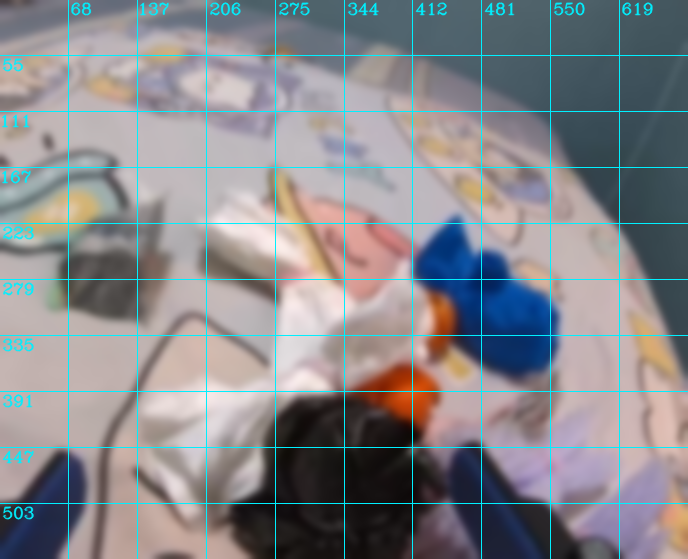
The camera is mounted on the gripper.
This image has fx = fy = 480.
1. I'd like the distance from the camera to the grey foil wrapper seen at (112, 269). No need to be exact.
Looks like 9 inches.
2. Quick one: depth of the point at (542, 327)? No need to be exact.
Estimated at 11 inches.
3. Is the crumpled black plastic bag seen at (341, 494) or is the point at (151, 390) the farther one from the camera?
The point at (151, 390), it's more distant.
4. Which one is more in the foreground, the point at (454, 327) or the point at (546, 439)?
The point at (546, 439) is nearer the lens.
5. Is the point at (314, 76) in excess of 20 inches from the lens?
Yes.
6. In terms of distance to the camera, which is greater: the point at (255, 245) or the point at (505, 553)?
The point at (255, 245) lies farther out.
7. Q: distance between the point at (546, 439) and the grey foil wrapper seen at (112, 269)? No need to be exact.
They're about 10 inches apart.
